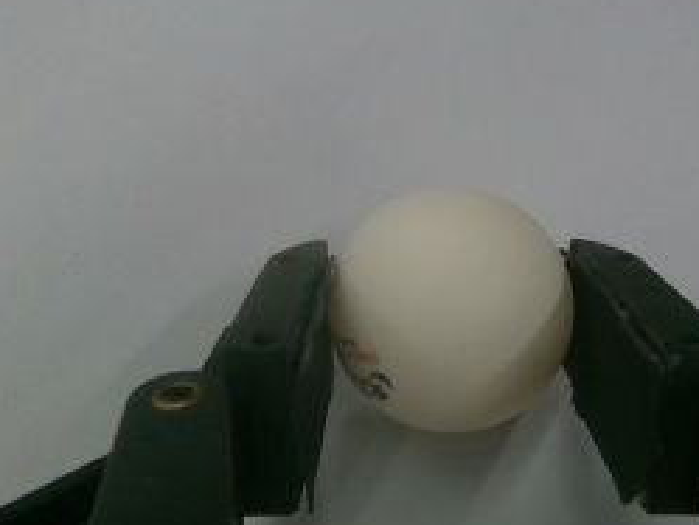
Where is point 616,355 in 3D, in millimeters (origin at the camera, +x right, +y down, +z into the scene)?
(33, 11, 73)

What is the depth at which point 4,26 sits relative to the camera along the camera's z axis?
0.169 meters

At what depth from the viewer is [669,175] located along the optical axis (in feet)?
0.492

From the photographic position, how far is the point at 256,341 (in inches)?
2.87

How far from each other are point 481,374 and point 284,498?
0.028 m

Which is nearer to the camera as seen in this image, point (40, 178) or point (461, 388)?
point (461, 388)

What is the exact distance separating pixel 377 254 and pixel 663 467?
0.139ft

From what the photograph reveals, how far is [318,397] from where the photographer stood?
8.4 cm

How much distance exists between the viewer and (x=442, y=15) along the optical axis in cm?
18.5

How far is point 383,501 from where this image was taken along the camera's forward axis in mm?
103

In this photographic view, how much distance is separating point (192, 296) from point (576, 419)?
79 millimetres

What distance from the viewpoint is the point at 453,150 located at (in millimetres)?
152

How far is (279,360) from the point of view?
0.070 m

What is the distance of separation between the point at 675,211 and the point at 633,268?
0.242 feet

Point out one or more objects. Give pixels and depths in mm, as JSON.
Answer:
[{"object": "white ball", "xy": [447, 307], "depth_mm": 73}]

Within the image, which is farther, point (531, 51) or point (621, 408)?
point (531, 51)

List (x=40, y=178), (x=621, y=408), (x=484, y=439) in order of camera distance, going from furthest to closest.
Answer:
(x=40, y=178)
(x=484, y=439)
(x=621, y=408)

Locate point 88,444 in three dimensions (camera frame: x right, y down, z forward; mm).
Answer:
(-44, 31, 108)
